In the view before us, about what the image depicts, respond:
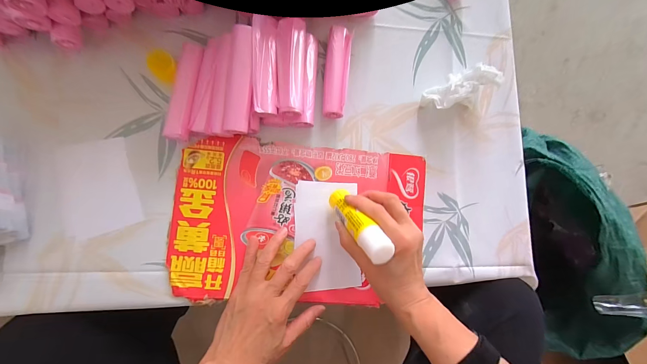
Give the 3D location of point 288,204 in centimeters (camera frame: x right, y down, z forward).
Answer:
(-4.5, 2.9, 36.3)

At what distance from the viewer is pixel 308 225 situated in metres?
0.364

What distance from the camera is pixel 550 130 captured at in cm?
91.4

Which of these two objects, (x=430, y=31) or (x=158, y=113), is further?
(x=430, y=31)

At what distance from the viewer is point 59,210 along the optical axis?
0.329m

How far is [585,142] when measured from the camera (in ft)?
3.017

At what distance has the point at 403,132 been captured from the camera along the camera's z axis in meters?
0.394

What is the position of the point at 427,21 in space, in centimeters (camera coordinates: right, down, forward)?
(15.3, -23.6, 40.9)

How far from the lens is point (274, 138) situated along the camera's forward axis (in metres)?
0.368

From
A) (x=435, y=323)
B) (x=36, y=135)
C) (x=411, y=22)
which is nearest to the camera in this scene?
(x=435, y=323)

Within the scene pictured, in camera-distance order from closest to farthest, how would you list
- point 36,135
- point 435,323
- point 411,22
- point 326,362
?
point 435,323 → point 36,135 → point 411,22 → point 326,362

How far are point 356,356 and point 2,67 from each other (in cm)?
92.3

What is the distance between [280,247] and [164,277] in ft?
0.469

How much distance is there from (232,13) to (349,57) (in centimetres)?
16.7

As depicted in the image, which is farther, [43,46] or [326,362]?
[326,362]

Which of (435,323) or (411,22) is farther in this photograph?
(411,22)

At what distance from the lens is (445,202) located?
15.39 inches

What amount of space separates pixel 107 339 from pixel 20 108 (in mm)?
310

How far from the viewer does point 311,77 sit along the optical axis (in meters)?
0.366

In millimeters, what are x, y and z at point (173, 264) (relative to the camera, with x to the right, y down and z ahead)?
(-182, 100, 337)

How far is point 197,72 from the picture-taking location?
0.344 metres

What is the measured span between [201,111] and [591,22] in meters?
1.353

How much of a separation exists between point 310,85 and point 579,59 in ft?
3.748
